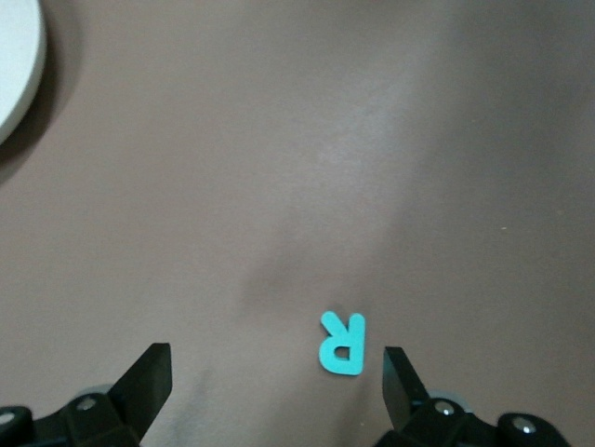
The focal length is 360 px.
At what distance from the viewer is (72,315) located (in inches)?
8.83

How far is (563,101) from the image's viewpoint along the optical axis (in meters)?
0.229

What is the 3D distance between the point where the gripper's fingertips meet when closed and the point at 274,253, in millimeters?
75

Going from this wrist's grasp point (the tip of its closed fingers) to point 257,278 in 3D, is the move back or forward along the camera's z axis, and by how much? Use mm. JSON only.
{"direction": "forward", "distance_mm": 58}

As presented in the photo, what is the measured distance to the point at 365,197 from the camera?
8.90 inches

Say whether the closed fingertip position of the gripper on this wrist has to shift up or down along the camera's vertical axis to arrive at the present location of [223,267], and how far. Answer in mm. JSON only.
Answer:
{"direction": "up", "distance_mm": 37}

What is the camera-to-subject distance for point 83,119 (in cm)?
24.5

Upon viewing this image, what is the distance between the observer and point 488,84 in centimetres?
23.3

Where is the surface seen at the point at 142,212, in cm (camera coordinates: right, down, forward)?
(-10.2, -0.9, 23.2)

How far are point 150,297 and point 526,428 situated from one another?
0.659 ft

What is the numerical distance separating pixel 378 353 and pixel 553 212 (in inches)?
5.39

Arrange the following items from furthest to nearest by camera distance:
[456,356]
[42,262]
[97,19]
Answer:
[97,19] > [42,262] > [456,356]

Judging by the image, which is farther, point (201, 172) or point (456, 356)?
point (201, 172)

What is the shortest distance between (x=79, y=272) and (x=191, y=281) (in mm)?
74

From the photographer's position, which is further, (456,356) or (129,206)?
(129,206)

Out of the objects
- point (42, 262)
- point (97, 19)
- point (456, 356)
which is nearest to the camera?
point (456, 356)

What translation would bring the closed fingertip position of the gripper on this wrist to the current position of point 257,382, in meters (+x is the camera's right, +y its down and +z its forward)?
(-0.015, 0.029, 0.048)

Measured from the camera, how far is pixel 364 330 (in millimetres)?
213

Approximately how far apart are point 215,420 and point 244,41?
24.5cm

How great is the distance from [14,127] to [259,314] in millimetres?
195

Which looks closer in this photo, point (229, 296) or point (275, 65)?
point (229, 296)

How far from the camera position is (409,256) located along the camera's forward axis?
0.719 ft

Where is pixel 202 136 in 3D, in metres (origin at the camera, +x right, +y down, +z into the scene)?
(-0.065, -0.060, 0.238)

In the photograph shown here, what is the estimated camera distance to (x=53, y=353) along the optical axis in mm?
221

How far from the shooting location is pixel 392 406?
0.444 ft

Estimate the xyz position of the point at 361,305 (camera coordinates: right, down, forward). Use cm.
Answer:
(3.6, 4.7, 21.6)

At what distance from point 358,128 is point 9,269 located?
243mm
